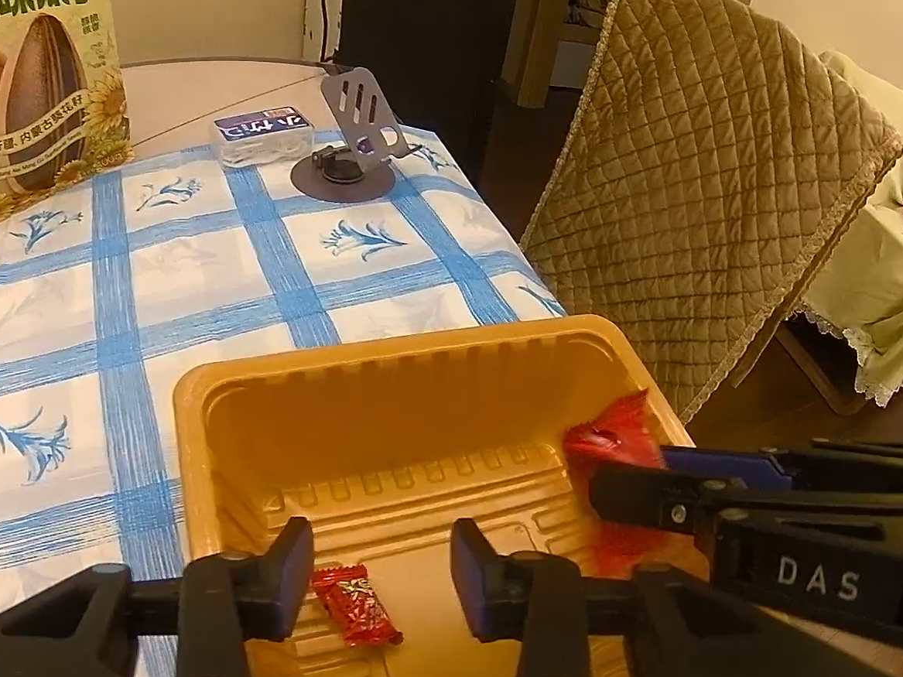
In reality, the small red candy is 2.2 centimetres wide.
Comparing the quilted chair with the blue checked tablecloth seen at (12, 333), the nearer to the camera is the blue checked tablecloth.
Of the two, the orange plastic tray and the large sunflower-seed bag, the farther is the large sunflower-seed bag.
